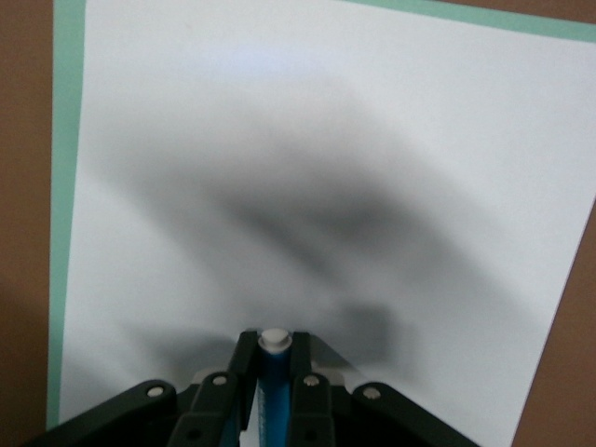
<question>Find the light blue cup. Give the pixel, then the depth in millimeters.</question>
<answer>The camera can't see the light blue cup from here.</answer>
